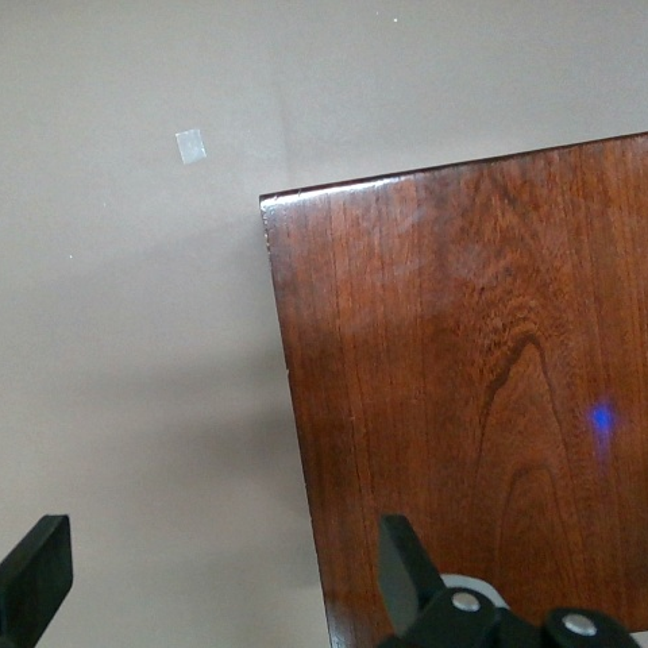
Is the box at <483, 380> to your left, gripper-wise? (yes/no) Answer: no
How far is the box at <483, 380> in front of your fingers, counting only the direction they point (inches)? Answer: Roughly 6.8 in ahead of the tips.
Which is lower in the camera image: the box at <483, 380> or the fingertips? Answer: The fingertips are lower in the camera image.
